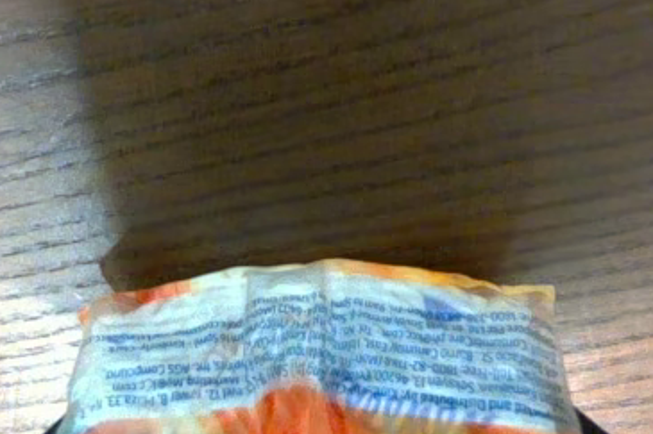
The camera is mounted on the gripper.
From the tips of the fingers, how far is it to the packet at (335, 386) (cm)?
3.2
